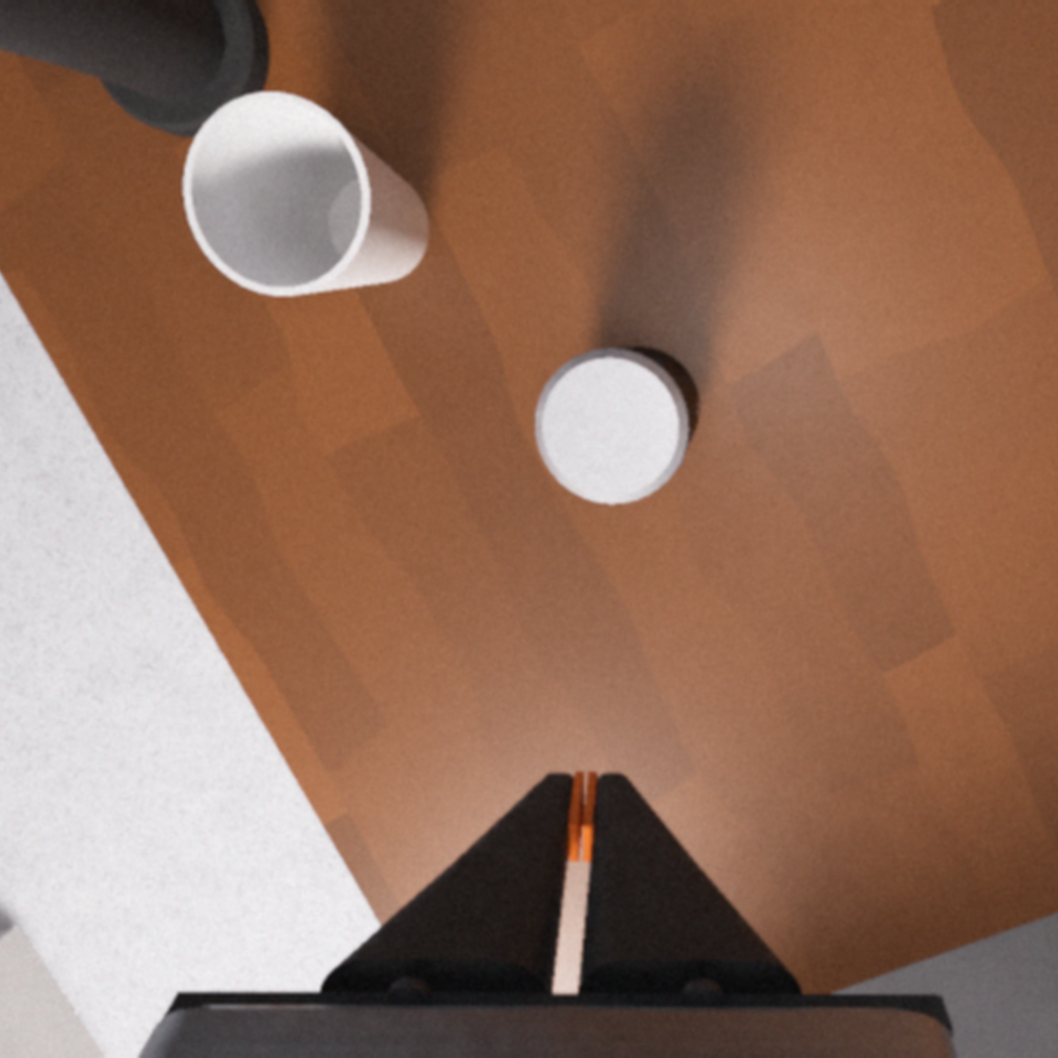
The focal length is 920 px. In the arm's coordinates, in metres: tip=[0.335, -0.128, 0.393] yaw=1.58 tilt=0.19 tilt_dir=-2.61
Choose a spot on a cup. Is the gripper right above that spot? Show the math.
Cup: pixel (298, 201)
Where the gripper would land: (693, 477)
Offset right in the picture ~ -0.202 m
Offset up in the picture ~ 0.143 m
Picture right, in the arm's axes = (cos(yaw), sin(yaw)) = (cos(1.58), sin(1.58)) = (-0.009, 1.000)
Picture up, in the arm's axes = (-sin(yaw), cos(yaw)) = (-1.000, -0.009)
Move = offset right * picture right + offset up * picture up = -0.202 * (-0.009, 1.000) + 0.143 * (-1.000, -0.009) = (-0.141, -0.203) m
New position = tip + move = (0.335, -0.128) + (-0.141, -0.203) = (0.194, -0.331) m
Distance to move = sqrt((-0.141)**2 + (-0.203)**2) = 0.247 m
Lined up (within 0.02 m)? 0.247 >= 0.02, so no
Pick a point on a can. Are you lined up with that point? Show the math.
Can: pixel (618, 422)
Where the gripper would land: (693, 477)
Offset right in the picture ~ -0.026 m
Offset up in the picture ~ 0.041 m
Picture right, in the arm's axes = (cos(yaw), sin(yaw)) = (cos(1.58), sin(1.58)) = (-0.009, 1.000)
Picture up, in the arm's axes = (-sin(yaw), cos(yaw)) = (-1.000, -0.009)
Move = offset right * picture right + offset up * picture up = -0.026 * (-0.009, 1.000) + 0.041 * (-1.000, -0.009) = (-0.041, -0.026) m
New position = tip + move = (0.335, -0.128) + (-0.041, -0.026) = (0.294, -0.154) m
Distance to move = sqrt((-0.041)**2 + (-0.026)**2) = 0.049 m
Lined up (within 0.02 m)? 0.049 >= 0.02, so no
